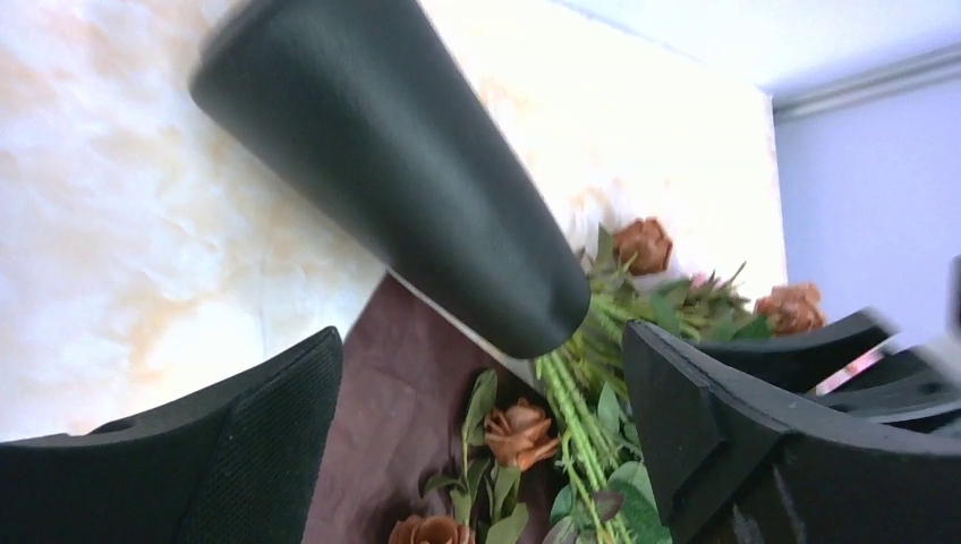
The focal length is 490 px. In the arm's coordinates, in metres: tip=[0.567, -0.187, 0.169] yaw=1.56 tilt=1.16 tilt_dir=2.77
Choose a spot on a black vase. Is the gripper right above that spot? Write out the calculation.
Black vase: at (329, 82)
Going straight down, the gripper lands at: (320, 340)
Gap right in the image ≈ -0.038 m
Gap up in the image ≈ 0.090 m
Image right, in the arm's axes = (cos(yaw), sin(yaw)) = (cos(1.56), sin(1.56)) = (0.011, 1.000)
Image up, in the arm's axes = (-sin(yaw), cos(yaw)) = (-1.000, 0.011)
Move = gap right × image right + gap up × image up = -0.038 × (0.011, 1.000) + 0.090 × (-1.000, 0.011) = (-0.090, -0.037) m
New position = tip + move = (0.567, -0.187) + (-0.090, -0.037) = (0.477, -0.224) m
Length of the move = √((-0.090)² + (-0.037)²) = 0.097 m
Lined up (within 0.02 m)? 0.097 ≥ 0.02, so no
